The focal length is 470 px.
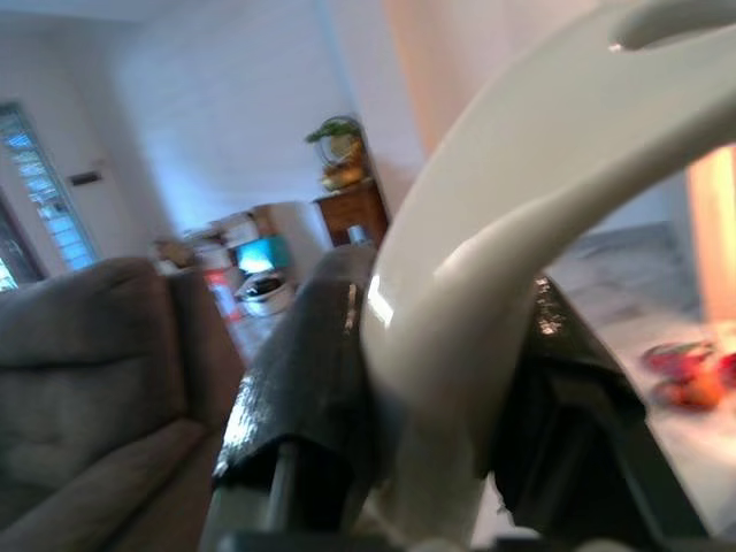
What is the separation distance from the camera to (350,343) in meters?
0.065

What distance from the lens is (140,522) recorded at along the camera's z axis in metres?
0.898

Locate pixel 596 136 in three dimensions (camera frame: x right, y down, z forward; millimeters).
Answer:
(29, -17, 59)

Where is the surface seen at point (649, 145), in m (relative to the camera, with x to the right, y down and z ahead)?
(0.033, -0.015, 0.055)

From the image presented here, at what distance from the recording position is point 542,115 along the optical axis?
64 mm

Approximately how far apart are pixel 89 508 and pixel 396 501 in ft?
3.390

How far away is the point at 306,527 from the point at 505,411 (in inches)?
1.26

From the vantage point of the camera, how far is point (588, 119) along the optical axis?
0.060m

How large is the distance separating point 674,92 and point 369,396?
0.171ft

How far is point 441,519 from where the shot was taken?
73 millimetres

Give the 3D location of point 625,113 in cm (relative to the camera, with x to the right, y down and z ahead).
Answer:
(3.1, -1.9, 5.7)

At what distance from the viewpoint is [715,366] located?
129.6 centimetres

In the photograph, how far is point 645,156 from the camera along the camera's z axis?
0.181ft

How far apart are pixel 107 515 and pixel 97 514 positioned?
18mm

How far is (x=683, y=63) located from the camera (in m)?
0.054

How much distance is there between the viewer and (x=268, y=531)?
69mm
